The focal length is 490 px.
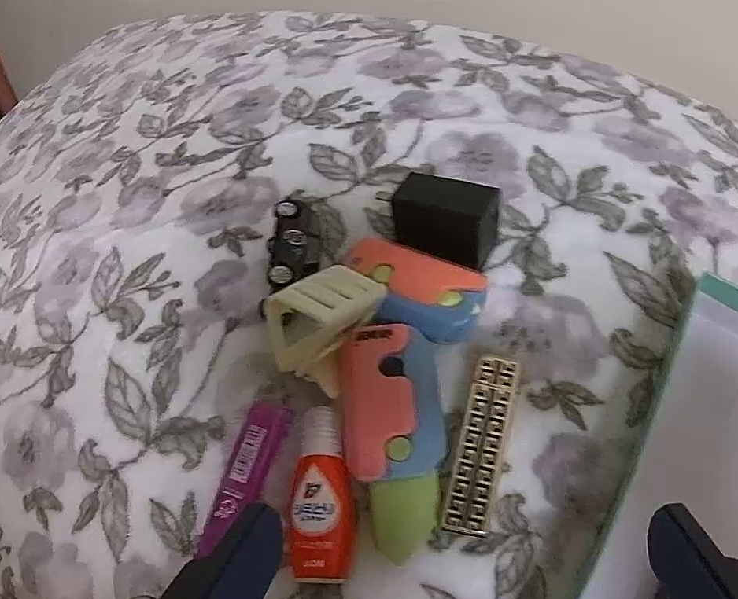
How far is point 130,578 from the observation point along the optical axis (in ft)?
0.617

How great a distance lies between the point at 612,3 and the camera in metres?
0.334

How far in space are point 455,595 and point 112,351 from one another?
0.756 feet

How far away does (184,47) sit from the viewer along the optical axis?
50.1 centimetres

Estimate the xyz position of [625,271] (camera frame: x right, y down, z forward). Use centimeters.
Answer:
(14.1, -1.9, 24.3)

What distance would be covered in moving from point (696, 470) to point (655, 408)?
4.5cm

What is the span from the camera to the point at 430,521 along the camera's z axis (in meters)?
0.179

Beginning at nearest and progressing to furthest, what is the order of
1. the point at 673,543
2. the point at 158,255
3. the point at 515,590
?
the point at 673,543
the point at 515,590
the point at 158,255

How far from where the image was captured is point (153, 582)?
18.6cm

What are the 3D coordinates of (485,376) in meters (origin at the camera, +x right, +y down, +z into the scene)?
(0.051, 0.034, 0.206)

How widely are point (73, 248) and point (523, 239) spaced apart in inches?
12.66

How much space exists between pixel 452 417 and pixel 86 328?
0.770 ft

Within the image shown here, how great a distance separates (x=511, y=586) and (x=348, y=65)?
1.347 ft

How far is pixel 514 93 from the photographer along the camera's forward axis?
0.348 metres

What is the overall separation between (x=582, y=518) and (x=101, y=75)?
690 mm

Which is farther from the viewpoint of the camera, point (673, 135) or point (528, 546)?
point (673, 135)

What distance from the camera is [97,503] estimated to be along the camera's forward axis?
8.32 inches

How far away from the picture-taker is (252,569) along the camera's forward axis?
0.288 feet

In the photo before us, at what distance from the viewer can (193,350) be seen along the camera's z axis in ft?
0.831

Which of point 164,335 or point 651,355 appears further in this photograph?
point 164,335

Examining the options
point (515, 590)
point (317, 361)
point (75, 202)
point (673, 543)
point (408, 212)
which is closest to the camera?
point (673, 543)

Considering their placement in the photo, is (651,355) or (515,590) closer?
(515,590)

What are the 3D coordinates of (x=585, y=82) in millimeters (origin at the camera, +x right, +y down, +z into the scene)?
(172, -194, 354)
